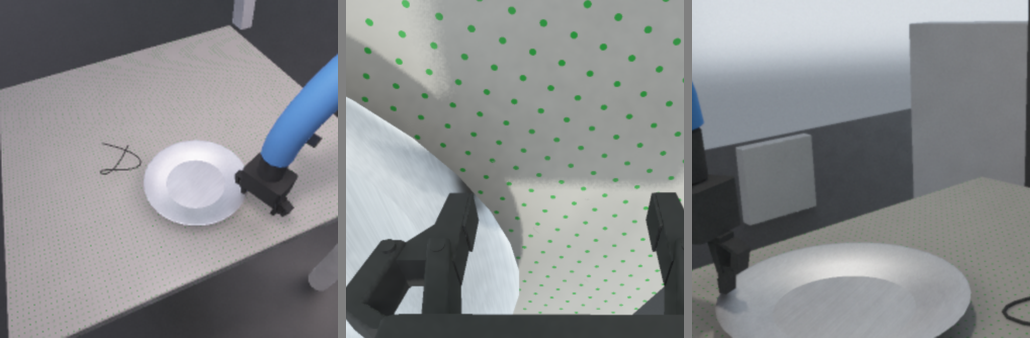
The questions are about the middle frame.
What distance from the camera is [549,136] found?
0.473 ft

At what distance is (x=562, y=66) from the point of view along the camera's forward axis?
124 mm

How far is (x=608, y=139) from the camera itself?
141 mm

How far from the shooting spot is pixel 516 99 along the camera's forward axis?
13.5cm

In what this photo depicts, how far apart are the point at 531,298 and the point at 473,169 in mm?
102

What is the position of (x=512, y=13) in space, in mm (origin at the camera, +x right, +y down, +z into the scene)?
(-1, -46, 115)

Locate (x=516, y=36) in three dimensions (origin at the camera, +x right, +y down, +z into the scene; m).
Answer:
(0.001, -0.041, 0.120)

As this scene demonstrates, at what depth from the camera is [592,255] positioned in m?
0.191

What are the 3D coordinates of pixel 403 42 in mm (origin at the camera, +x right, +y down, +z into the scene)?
(-35, -40, 126)

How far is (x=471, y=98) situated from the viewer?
137 millimetres

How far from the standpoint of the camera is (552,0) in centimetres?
11.1

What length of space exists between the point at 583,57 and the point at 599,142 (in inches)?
1.36

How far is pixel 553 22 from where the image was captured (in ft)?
0.378

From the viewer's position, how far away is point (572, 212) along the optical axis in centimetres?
17.1
